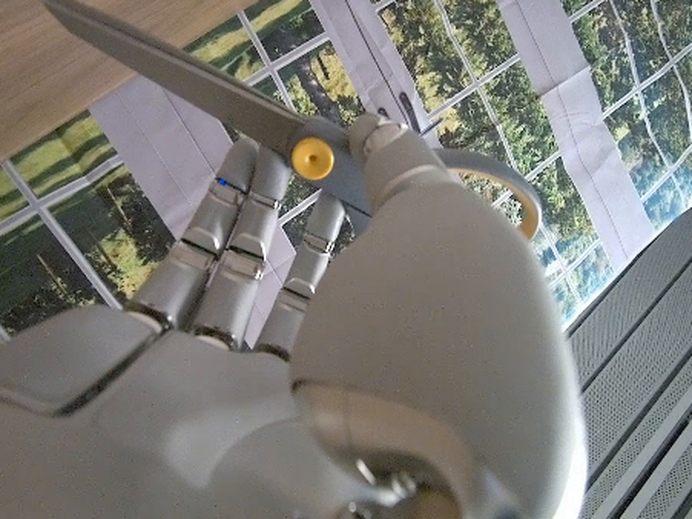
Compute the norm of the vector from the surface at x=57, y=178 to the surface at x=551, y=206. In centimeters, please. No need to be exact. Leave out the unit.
87
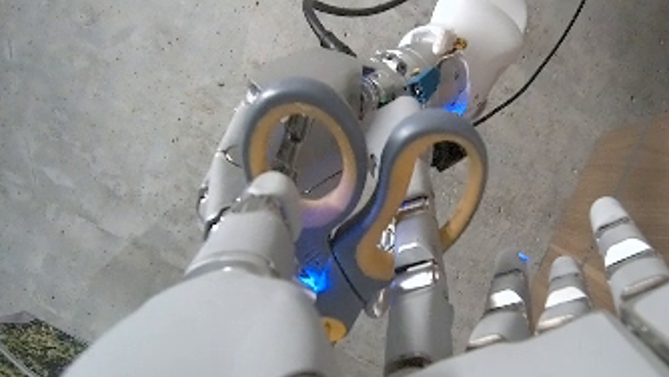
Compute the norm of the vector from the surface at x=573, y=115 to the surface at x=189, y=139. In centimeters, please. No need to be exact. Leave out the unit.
77
